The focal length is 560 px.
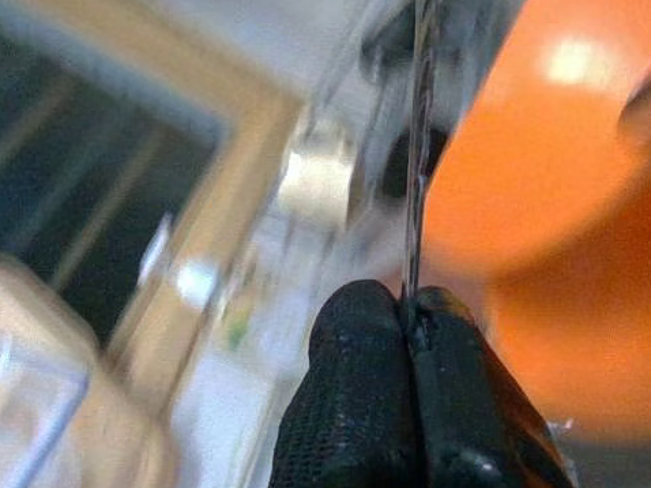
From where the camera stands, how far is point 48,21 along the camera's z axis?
0.69 metres

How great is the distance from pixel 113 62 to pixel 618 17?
0.62 m

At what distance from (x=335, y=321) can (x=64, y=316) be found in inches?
18.36

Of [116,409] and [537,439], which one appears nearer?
[537,439]

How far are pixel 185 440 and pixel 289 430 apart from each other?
16.86 inches

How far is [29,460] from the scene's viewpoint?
363 mm

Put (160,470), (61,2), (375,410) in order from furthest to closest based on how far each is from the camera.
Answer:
1. (61,2)
2. (160,470)
3. (375,410)

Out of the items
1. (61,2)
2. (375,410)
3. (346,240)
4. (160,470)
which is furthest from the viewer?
(61,2)

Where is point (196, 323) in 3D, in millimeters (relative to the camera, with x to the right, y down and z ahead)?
(-118, 75, 512)

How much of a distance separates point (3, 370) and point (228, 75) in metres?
0.45

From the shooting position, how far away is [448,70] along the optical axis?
482 mm

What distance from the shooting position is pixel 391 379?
6.5 cm

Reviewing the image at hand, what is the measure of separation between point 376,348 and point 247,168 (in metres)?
0.58

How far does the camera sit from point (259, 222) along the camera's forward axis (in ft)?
1.97

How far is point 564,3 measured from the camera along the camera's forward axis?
0.836 feet

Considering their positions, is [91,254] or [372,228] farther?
[91,254]

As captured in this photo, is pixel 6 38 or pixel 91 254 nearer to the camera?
pixel 91 254

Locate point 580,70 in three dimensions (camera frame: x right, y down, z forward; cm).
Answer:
(11.7, -7.9, 24.9)

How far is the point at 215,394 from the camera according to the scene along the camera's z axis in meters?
0.48

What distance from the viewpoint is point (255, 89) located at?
714mm

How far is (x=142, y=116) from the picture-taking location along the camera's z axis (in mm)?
698

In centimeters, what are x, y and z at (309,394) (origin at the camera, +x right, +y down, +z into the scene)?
(-0.2, 1.8, 6.6)

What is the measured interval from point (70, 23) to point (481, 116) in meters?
0.61
